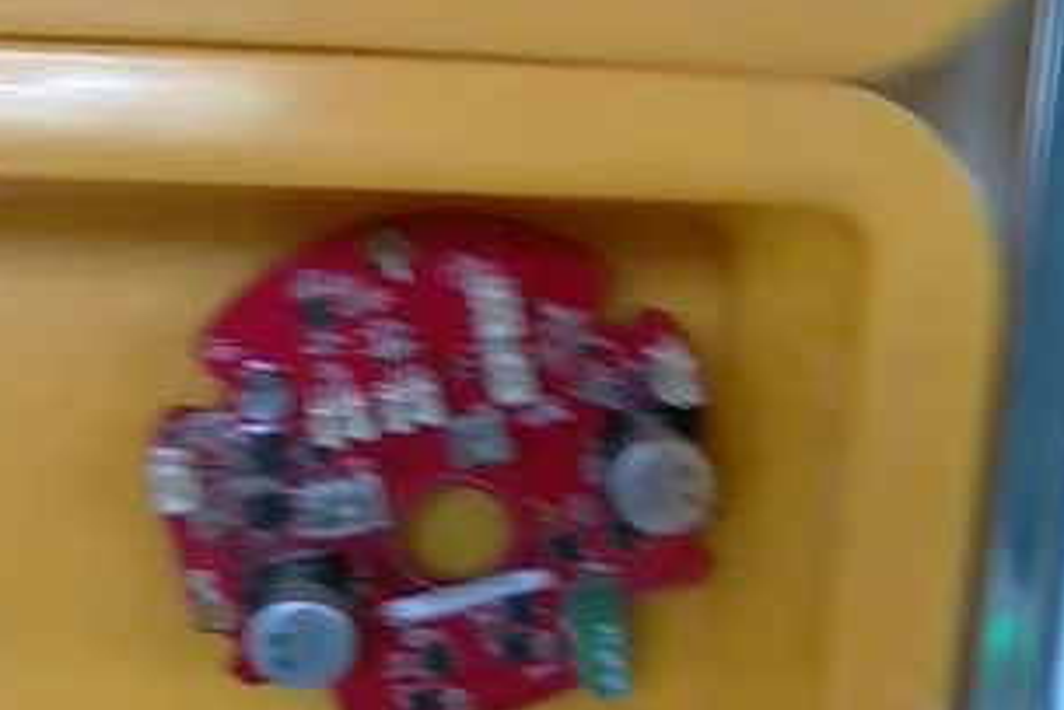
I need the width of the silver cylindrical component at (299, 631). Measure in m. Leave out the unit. 0.017
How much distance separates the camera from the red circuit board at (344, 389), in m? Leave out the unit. 0.217
